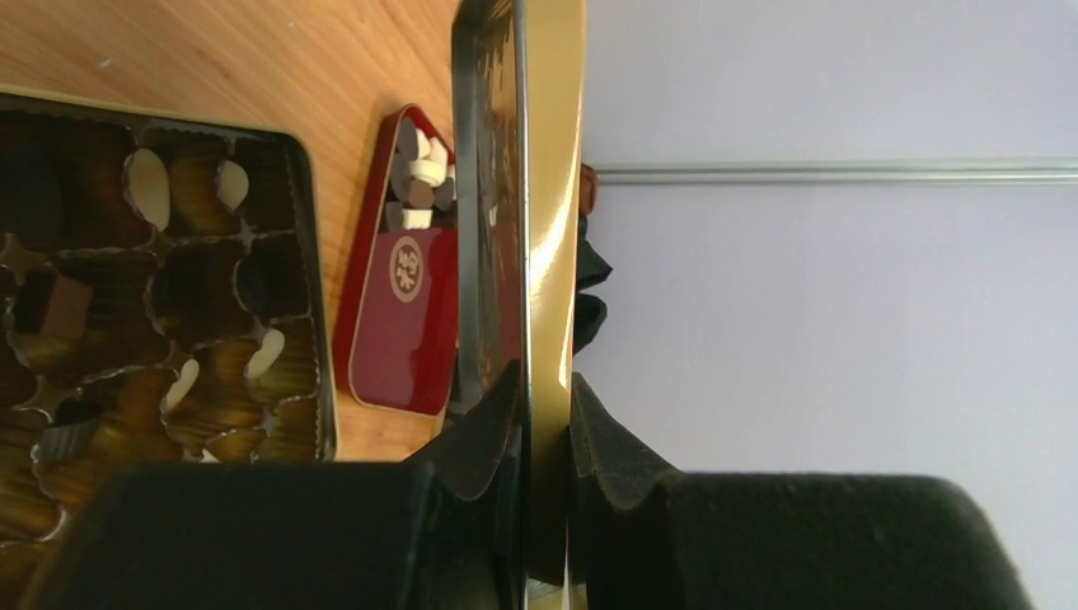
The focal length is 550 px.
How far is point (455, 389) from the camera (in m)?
0.539
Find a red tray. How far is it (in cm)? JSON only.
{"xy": [394, 336], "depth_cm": 45.8}
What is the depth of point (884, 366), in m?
0.807
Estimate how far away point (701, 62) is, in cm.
67.6
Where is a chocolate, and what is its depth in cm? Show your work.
Location: (54, 298)
Endpoints: (49, 334), (56, 274)
Apparent size = √((56 − 49)² + (334 − 274)²) = 60 px
Physical size ≈ 2.0 cm
Distance from the camera = focal length × physical size ÷ apparent size = 550 × 2.0 ÷ 60 = 18.3 cm
